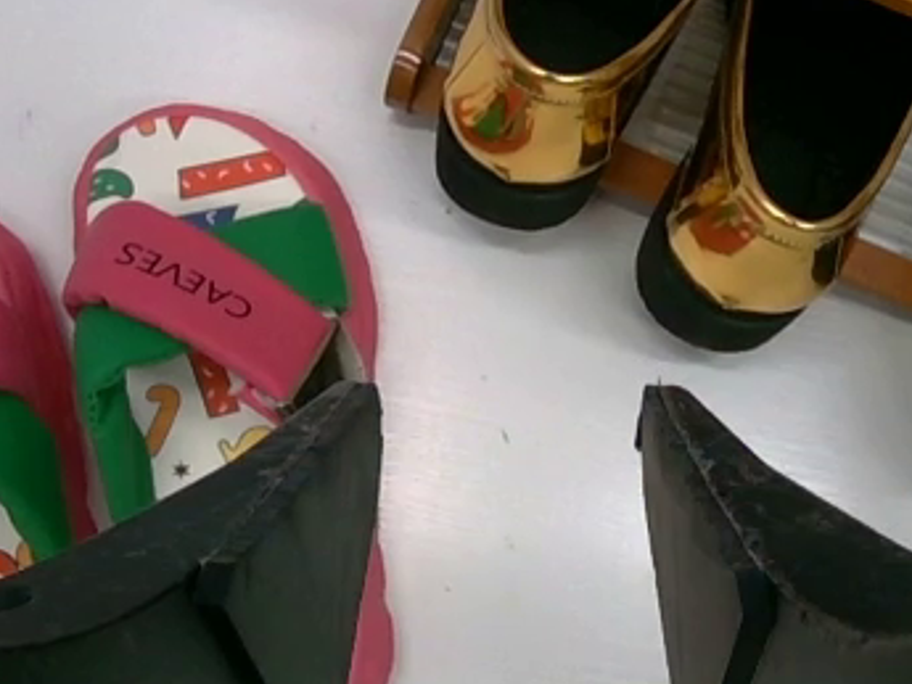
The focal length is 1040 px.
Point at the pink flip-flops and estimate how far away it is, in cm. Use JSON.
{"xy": [199, 302], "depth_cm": 34.0}
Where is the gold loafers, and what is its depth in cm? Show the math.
Position in the image: (569, 38)
Endpoints: (467, 25), (641, 96)
Span in pixels = √((641 - 467)² + (96 - 25)²) = 188 px
Actual span ≈ 6.5 cm
Depth = focal length · actual span / span in pixels = 1040 · 6.5 / 188 = 36.0 cm
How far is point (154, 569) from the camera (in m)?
0.08
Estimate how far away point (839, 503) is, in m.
0.44
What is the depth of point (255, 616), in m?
0.09
